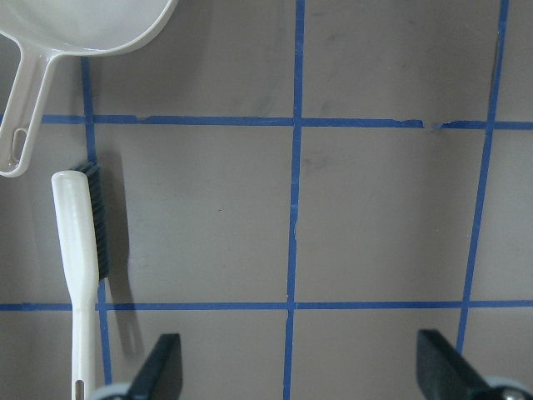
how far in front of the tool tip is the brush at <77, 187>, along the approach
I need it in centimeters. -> 25.8 cm
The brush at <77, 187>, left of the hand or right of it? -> left
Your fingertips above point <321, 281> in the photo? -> no
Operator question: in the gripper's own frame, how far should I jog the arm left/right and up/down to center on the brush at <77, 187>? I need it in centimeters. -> left by 21.8 cm; up by 4.8 cm
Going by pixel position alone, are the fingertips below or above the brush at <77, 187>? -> below
